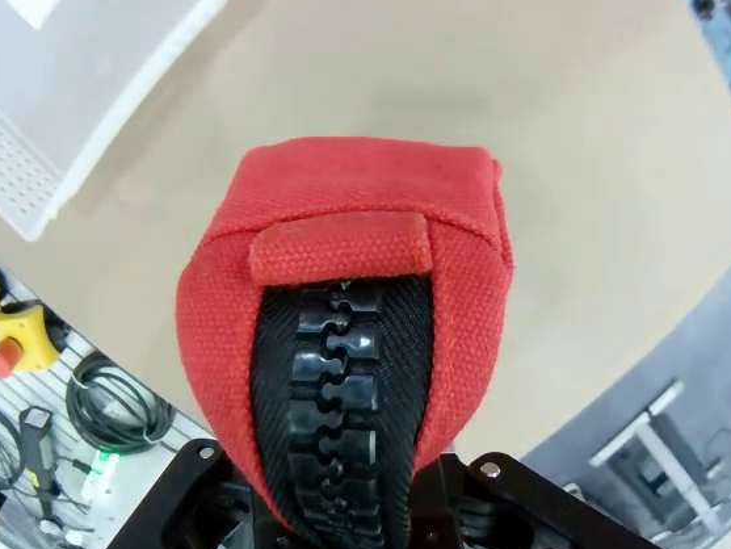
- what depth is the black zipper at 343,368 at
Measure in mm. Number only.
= 69
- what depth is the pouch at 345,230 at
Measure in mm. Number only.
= 75
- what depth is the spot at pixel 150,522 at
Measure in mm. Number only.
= 80
